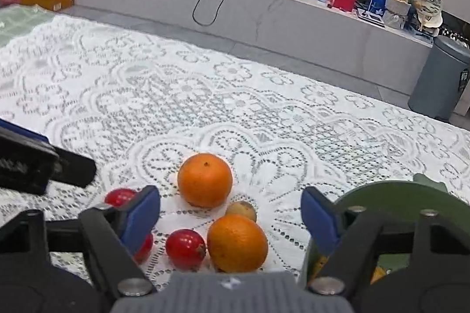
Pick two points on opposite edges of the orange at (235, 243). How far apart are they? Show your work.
True size ≈ 4.2 cm
Edges: (206, 243), (267, 243)
Apparent size = 267 - 206 = 61 px
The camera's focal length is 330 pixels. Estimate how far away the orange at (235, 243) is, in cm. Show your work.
Distance = focal length · true size / apparent size = 330 · 4.2 / 61 = 22.7 cm
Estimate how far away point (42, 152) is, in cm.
11.7
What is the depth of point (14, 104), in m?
0.337
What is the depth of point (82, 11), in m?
1.796
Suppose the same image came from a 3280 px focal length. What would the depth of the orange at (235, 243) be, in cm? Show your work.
Distance = focal length · true size / apparent size = 3280 · 4.2 / 61 = 225.8 cm
